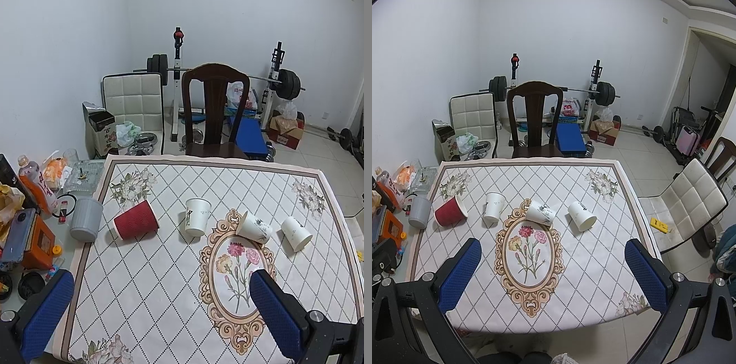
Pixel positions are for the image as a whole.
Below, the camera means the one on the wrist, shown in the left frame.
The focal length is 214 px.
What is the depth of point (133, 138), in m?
1.31
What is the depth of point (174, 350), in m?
0.40
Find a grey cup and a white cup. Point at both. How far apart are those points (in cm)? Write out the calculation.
Grey cup: at (86, 218), depth: about 54.3 cm
White cup: at (196, 216), depth: about 54.5 cm
Gap in the image plane: about 28.9 cm
Depth gap = 54.5 - 54.3 = 0.2 cm
Distance = sqrt(gap in the image plane^2 + depth gap^2) = sqrt(28.9^2 + 0.2^2) = 28.9 cm
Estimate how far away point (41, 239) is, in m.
0.50
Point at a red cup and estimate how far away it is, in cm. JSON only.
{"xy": [135, 220], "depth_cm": 53.3}
